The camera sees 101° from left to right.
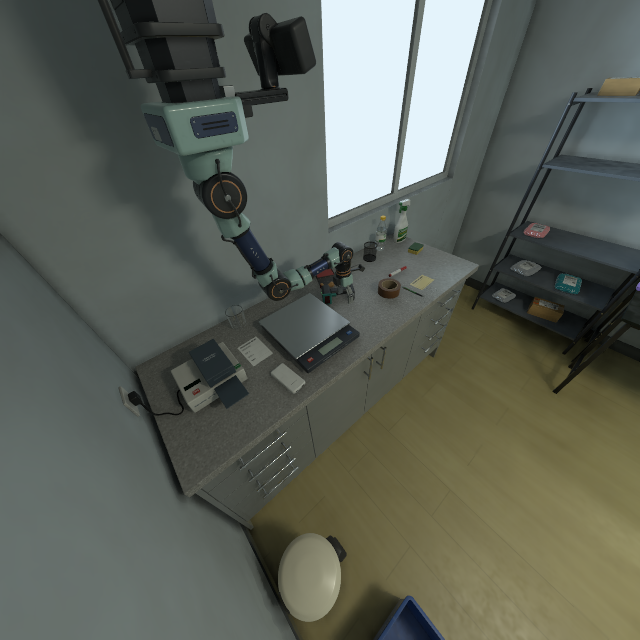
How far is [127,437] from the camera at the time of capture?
2.263ft

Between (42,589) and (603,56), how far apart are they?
2945mm

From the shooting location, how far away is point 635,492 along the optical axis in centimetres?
144.8

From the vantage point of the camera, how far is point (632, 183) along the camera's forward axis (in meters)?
1.66

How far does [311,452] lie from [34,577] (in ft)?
4.12

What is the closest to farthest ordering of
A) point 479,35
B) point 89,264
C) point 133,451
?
1. point 133,451
2. point 89,264
3. point 479,35

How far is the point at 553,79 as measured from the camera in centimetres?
170.1

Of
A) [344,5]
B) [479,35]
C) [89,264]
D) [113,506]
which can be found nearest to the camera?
[113,506]

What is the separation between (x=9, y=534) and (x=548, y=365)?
9.178ft

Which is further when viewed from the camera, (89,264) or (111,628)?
(89,264)

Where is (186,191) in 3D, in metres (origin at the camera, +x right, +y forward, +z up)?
(-0.471, 0.916, 0.453)

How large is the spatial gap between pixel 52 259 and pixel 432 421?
207.6cm

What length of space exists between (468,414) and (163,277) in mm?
2012

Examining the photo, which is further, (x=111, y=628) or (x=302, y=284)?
(x=302, y=284)

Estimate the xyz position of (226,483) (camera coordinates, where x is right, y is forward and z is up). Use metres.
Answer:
(-0.353, 0.979, -0.617)

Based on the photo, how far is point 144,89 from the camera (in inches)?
28.57

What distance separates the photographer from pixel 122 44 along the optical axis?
457mm

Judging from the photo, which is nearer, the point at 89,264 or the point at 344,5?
the point at 89,264

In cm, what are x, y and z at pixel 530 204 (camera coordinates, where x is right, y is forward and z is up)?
(165.9, 204.6, 91.0)

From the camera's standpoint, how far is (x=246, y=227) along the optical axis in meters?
0.73

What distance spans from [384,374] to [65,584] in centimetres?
142.3

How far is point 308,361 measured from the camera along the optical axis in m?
1.04

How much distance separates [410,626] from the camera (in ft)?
3.75
